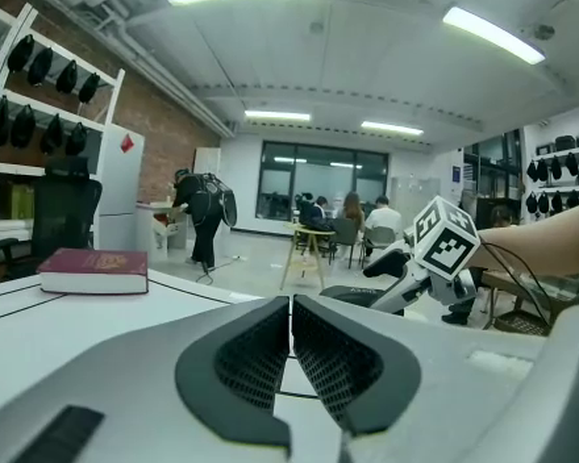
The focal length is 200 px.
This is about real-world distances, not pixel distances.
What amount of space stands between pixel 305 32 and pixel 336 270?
3.219 m

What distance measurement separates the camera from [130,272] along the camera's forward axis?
343 mm

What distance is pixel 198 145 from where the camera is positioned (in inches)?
147.90

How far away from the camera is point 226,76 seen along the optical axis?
2.483m

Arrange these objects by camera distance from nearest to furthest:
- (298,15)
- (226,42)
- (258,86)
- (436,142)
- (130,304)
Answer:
(130,304)
(298,15)
(226,42)
(258,86)
(436,142)

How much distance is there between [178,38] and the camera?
1573 mm

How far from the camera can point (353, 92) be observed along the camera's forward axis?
2677 millimetres

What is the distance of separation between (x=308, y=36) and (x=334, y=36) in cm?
30.6

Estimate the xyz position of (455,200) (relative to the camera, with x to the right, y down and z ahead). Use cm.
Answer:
(460.6, -67.4, 448.8)

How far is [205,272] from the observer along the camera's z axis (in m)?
2.391

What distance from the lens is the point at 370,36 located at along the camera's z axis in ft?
4.673

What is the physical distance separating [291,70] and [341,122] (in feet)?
6.223

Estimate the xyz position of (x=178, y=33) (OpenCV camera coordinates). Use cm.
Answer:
(-139.8, -232.2, 147.8)

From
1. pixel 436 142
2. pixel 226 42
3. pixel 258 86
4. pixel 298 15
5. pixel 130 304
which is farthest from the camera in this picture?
pixel 436 142

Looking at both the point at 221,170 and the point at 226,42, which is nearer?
the point at 226,42

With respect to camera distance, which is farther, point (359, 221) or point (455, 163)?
point (455, 163)

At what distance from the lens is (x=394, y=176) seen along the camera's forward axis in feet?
14.228

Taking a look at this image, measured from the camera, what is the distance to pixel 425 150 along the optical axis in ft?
13.709

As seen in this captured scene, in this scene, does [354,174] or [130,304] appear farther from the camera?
[354,174]

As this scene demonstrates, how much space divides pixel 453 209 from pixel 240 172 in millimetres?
4557

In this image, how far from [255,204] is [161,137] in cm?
243.0

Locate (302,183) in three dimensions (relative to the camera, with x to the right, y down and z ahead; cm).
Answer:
(28.4, -108.4, 438.8)

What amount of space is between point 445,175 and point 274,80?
16.140 feet
